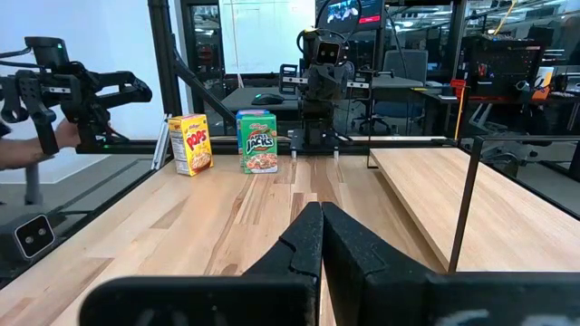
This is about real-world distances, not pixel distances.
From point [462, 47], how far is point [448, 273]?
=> About 383.2 cm apart.
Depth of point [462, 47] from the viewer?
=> Looks like 338.7 cm.
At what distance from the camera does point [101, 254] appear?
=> Point [101, 254] sits about 38.9 cm away.
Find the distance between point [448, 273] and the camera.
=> Somewhere near 31.2 cm.
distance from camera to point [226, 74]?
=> Depth: 347.4 cm.
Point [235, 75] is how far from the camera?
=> Estimated at 349.5 cm.
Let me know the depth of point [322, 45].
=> That's 57.2 cm.
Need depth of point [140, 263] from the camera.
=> 37.1 cm or so.
